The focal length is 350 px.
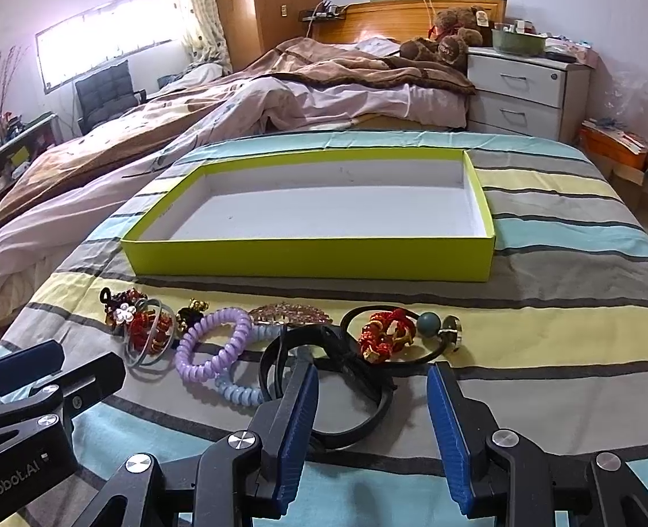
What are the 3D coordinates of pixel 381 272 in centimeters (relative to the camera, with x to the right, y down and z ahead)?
(3.6, 0.5, 21.8)

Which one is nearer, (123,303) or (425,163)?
(123,303)

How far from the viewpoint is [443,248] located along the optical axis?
0.645 ft

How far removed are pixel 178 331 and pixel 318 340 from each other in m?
0.100

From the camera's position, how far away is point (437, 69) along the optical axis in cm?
117.6

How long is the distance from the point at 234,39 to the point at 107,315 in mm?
2837

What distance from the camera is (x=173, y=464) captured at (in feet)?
0.241

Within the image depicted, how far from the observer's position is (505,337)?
0.173 m

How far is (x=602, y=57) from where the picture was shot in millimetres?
945

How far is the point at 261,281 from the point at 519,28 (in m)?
1.712

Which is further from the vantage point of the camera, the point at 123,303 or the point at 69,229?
the point at 69,229

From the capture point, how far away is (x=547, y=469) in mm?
56

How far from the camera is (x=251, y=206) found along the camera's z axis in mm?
330

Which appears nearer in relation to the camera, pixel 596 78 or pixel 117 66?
pixel 596 78

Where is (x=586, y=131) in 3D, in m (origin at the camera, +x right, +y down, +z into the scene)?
(0.998, -0.542, 1.030)

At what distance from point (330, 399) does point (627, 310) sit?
0.193m

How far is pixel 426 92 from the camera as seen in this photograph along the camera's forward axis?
1.098 meters

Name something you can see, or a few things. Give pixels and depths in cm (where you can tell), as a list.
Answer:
- empty lime-green box (310, 258): 22.1 cm
- purple coil tie (212, 344)
- red knot ornament (387, 335): 16.1 cm
- black band (350, 392)
